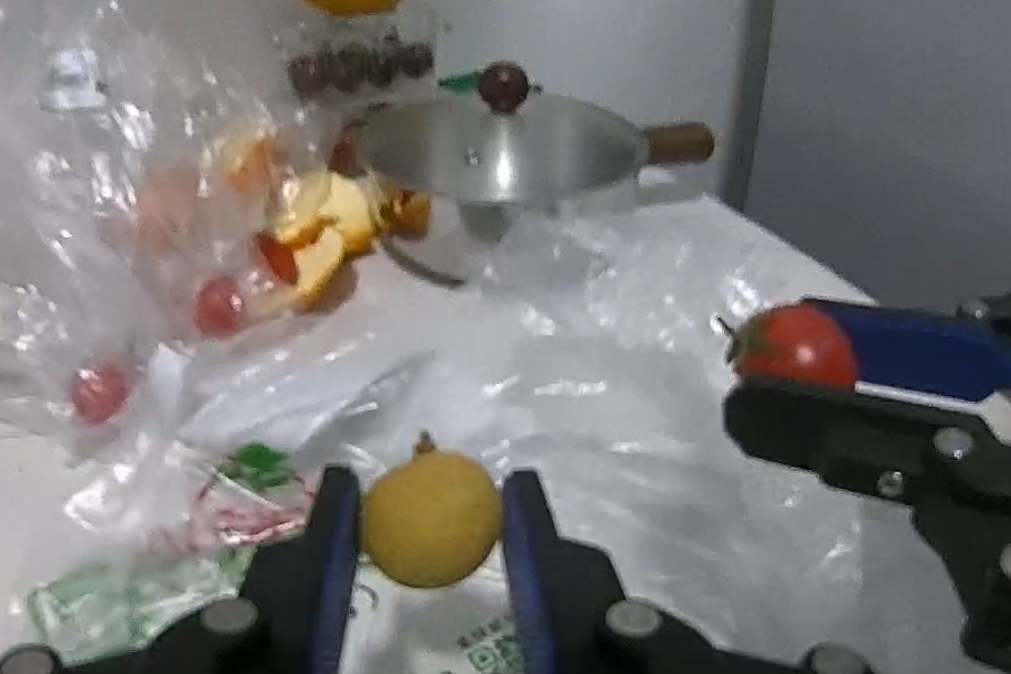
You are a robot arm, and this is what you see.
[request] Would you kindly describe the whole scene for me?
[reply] Two dark robotic grippers are working over a white surface covered with clear plastic bags, and each one is holding a round fruit or similar item. Behind them are a metal lid or pan with a wooden handle and a round knob, some yellow and orange pieces that look like fruit or peel, and several small red round items among the plastic on the left.
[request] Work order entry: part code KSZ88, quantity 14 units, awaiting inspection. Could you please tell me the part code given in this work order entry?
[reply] The part code is KSZ88.
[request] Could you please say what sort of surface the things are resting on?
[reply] They are on a white, table-like surface that is largely covered with clear plastic bags.
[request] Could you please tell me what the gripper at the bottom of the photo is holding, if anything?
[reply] It is holding a round, yellowish-brown fruit with a short stem.
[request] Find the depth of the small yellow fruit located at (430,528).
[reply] 108 mm
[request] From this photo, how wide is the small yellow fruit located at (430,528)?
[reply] 25 mm
